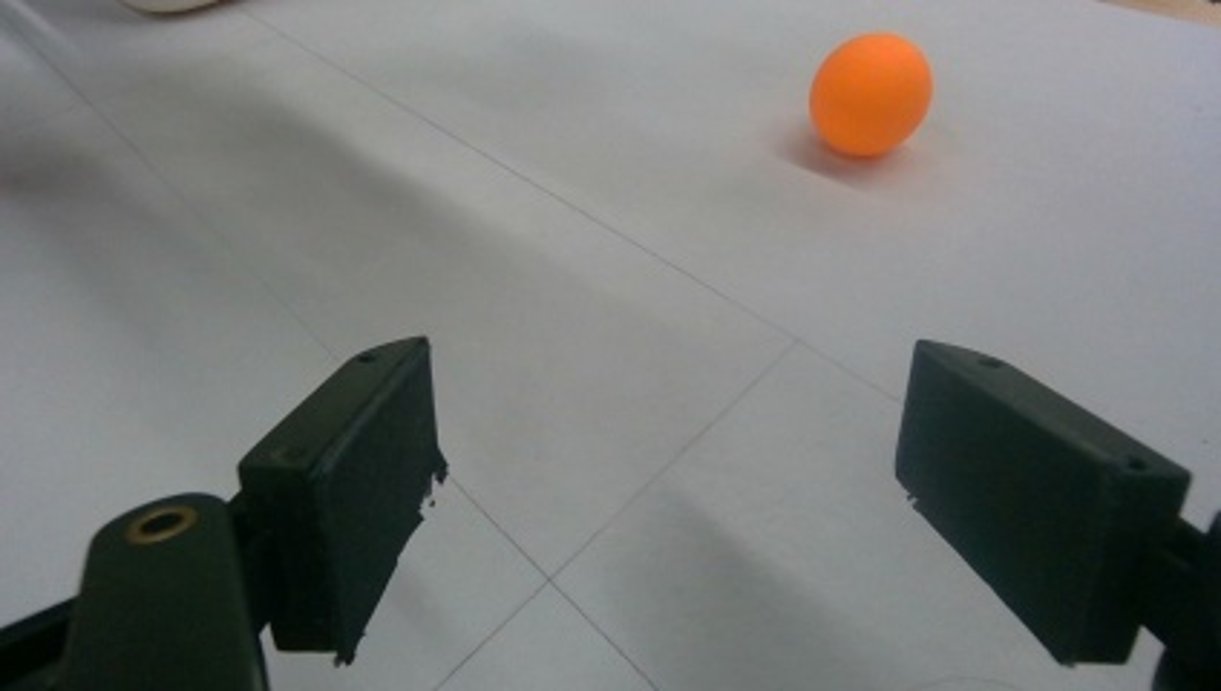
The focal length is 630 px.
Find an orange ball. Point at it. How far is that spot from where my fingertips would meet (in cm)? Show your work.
Where the fingertips would meet: at (659, 381), depth ≈ 11.2 cm
Orange ball: at (871, 93), depth ≈ 20.5 cm
Ahead = object depth - fingertip depth = 20.5 - 11.2 = 9.3 cm
Right of the fingertips ≈ 7.7 cm
Down from the fingertips ≈ -8.9 cm
Distance = √(ahead² + right² + down²) = √(9.3² + 7.7² + (-8.9)²) = 15.0 cm
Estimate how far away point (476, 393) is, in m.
0.165
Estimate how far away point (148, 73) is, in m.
0.292
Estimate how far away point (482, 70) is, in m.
0.286
